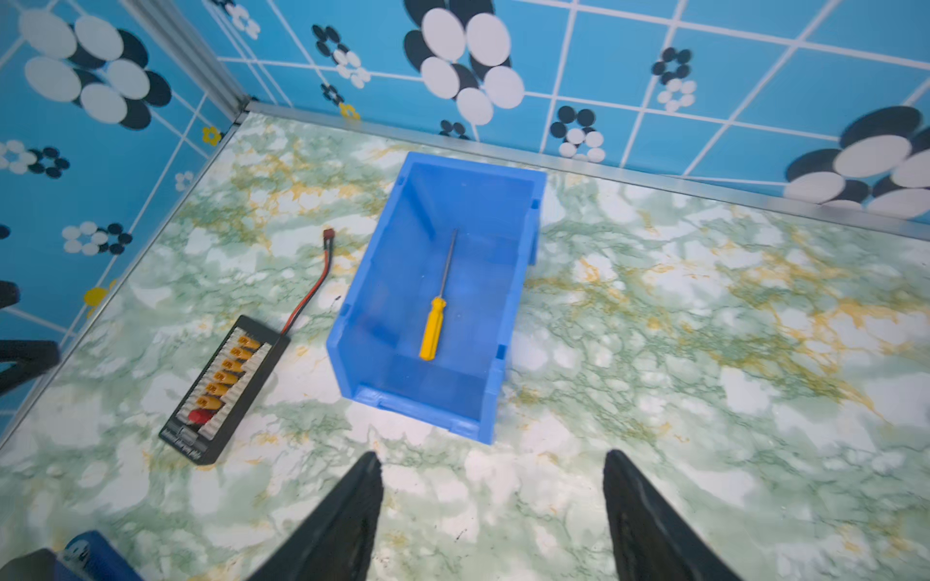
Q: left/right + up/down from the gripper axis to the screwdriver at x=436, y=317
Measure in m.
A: Left: 0.043 meters; down: 0.110 meters.
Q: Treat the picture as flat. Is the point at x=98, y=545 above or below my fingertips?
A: Below.
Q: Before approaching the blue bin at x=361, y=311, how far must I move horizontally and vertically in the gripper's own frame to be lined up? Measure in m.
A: Left: 0.104 meters; down: 0.065 meters.
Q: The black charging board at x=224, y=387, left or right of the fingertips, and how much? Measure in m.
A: Left: 0.288 meters.
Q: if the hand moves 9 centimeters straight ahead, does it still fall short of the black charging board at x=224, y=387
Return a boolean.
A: True
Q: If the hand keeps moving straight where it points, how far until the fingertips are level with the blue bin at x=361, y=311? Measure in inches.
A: 7.8 inches.
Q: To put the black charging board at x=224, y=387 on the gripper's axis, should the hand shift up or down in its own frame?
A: Down.
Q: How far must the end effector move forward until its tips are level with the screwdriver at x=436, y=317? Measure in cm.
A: 26.1 centimeters.
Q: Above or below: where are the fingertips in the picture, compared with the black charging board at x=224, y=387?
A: Below.
